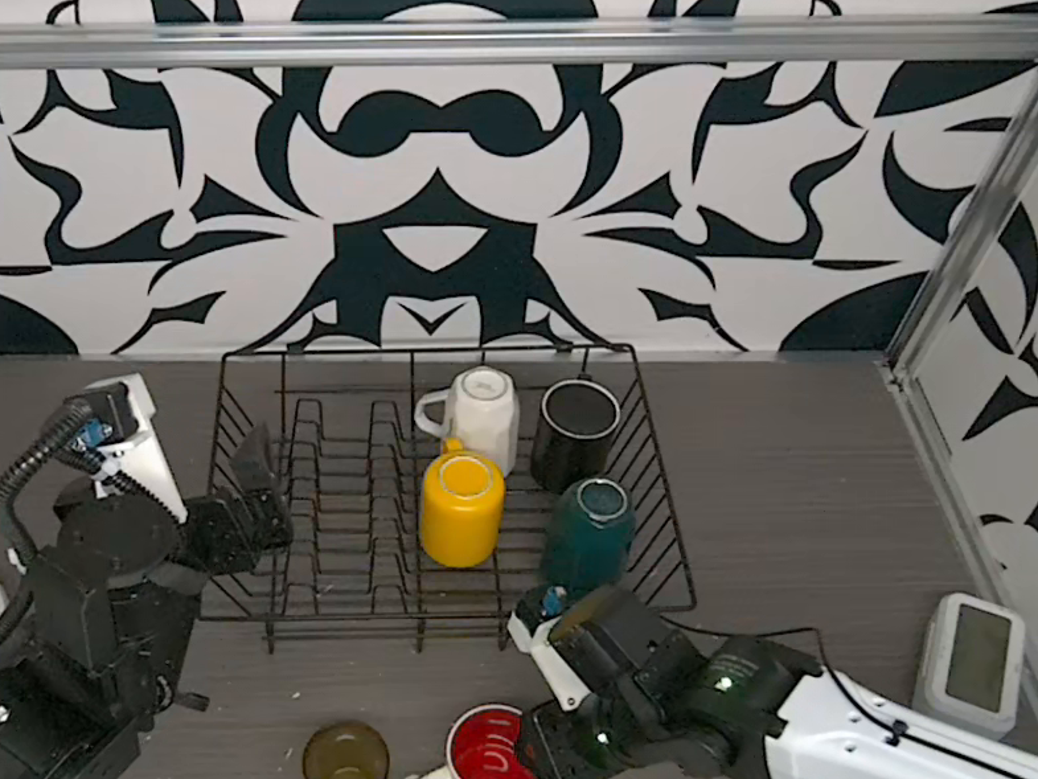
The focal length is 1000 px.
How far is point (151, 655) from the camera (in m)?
0.521
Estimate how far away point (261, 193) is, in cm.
110.8
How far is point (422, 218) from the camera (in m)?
1.124
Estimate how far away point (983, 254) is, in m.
1.123
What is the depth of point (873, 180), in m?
1.099
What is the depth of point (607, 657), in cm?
64.6
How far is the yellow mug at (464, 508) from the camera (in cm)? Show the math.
Edge pixels: (464, 446), (464, 569)
True size ~ 12.9 cm
Size in pixels = 569 - 446 = 123 px
Distance = focal length * true size / size in pixels = 1000 * 12.9 / 123 = 104.9 cm
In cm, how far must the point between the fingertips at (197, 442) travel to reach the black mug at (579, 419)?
46.0
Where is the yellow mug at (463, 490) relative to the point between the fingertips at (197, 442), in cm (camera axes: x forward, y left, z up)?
26.4, -20.3, -4.0
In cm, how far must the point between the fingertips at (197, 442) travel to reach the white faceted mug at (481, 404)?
39.3
